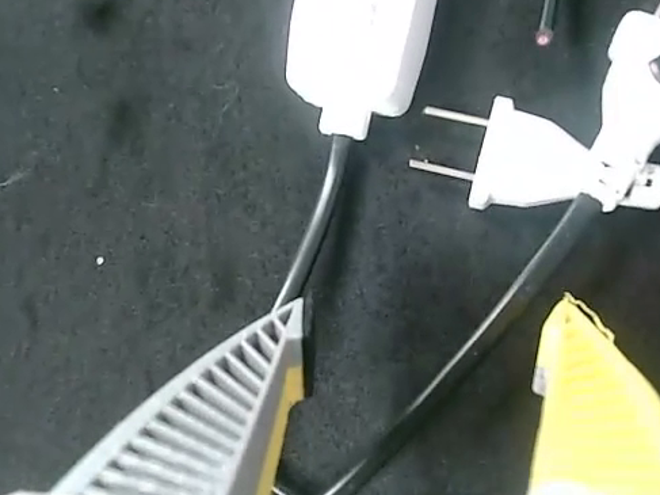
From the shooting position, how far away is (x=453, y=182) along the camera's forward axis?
146 mm

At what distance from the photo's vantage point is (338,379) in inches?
5.92

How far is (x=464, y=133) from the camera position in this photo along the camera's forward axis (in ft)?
0.480

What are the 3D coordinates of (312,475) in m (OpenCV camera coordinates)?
(-0.004, 0.054, 0.150)

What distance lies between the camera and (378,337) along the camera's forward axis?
0.486 feet

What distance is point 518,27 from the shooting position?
145mm

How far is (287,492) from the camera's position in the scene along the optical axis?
151 mm

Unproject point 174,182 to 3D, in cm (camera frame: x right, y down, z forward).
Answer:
(-4.4, -1.8, 17.2)

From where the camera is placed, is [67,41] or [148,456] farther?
[67,41]

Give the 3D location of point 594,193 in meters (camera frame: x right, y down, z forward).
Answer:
(0.054, -0.011, 0.124)

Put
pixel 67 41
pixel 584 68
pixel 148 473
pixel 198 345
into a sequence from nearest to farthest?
pixel 148 473, pixel 584 68, pixel 198 345, pixel 67 41

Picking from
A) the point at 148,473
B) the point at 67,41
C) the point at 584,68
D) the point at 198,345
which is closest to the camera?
the point at 148,473

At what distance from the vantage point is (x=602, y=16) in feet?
0.454

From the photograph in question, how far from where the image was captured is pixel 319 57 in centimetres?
14.1

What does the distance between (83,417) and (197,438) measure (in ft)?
0.318

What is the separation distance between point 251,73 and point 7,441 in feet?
0.413

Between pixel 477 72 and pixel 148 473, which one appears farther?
pixel 477 72

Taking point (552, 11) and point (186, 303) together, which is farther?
point (186, 303)

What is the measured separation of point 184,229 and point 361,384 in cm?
6.4

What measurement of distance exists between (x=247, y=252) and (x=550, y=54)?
0.089 metres

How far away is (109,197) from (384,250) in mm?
84

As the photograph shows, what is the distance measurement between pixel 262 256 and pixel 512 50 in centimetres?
8.0

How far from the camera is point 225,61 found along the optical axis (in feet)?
0.562
